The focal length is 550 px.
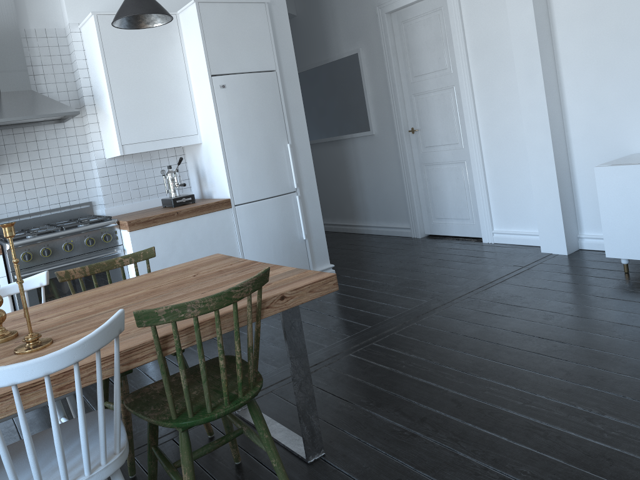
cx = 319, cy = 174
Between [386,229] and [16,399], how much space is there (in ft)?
16.7

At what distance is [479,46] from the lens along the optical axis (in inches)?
190

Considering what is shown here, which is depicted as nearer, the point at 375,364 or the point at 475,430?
the point at 475,430

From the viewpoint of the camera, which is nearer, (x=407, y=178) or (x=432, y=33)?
(x=432, y=33)

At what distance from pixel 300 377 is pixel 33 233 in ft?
7.75

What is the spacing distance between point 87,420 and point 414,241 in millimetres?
4245

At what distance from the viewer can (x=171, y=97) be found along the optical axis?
4253 mm

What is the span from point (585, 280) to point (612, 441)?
1.87 meters

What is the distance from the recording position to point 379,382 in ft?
8.82

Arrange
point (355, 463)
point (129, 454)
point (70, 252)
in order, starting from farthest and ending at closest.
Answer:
point (70, 252) > point (129, 454) > point (355, 463)

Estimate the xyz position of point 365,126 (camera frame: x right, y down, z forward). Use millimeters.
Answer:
(514, -536, 6162)

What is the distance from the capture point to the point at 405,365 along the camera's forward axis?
2.82 m

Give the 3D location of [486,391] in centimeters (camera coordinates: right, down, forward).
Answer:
(73, 96, 243)

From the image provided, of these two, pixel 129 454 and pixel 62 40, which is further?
pixel 62 40

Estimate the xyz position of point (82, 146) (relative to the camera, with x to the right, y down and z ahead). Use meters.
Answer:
(-1.88, -0.22, 4.35)

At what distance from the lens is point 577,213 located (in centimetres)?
436

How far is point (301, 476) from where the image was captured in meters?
2.04

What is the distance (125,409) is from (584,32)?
3866 mm

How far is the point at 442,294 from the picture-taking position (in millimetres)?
3834

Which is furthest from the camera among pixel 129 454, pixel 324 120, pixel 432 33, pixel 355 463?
pixel 324 120

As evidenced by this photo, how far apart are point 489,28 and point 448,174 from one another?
1446 millimetres

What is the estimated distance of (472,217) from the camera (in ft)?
17.3

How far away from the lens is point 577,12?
409 centimetres
